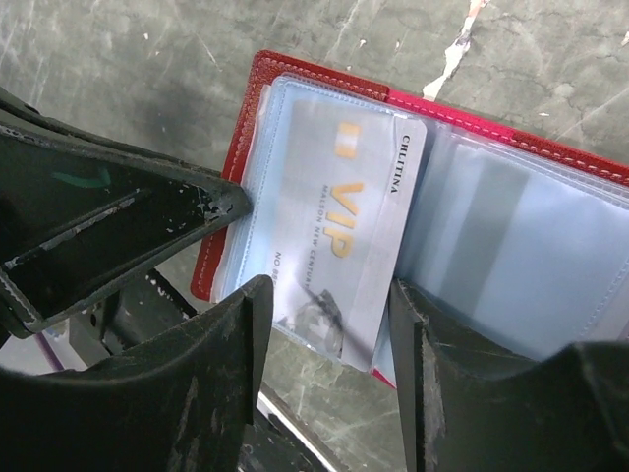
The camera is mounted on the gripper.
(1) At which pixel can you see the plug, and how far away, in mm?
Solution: no plug visible
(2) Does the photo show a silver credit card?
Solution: yes
